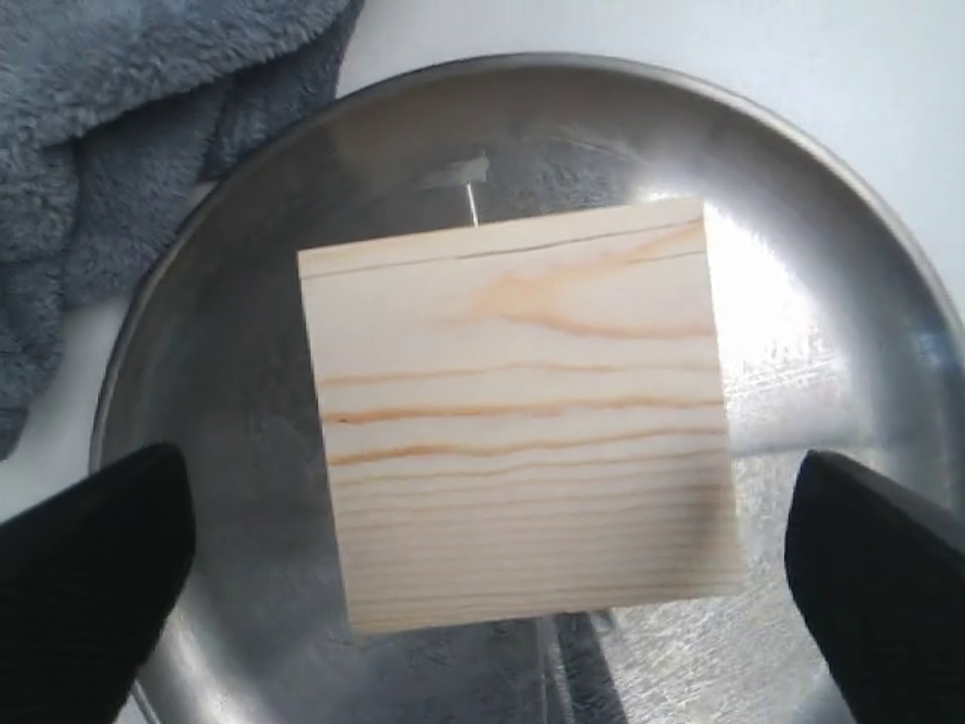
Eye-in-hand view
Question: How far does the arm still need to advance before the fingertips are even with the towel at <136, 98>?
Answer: 69 mm.

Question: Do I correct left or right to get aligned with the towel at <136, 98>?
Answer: Left.

